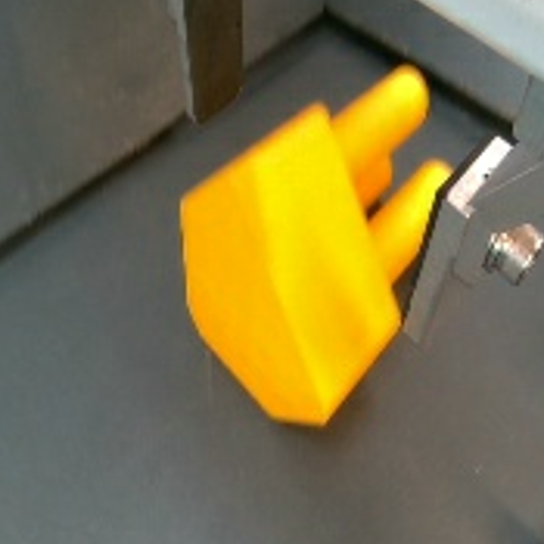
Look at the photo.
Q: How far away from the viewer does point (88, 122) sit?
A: The camera's distance to point (88, 122) comes out to 22.2 centimeters.
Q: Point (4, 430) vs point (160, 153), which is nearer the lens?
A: Out of point (4, 430) and point (160, 153), closest to the camera is point (4, 430).
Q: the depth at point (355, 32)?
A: The depth of point (355, 32) is 29.2 centimeters.
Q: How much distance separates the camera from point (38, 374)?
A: The distance from the camera to point (38, 374) is 18.0 centimeters.
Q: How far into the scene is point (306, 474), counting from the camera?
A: Measured from the camera, point (306, 474) is 16.1 centimeters away.
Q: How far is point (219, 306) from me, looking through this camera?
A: The depth of point (219, 306) is 16.3 centimeters.
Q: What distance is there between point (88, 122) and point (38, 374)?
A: The direct distance between point (88, 122) and point (38, 374) works out to 9.0 centimeters.
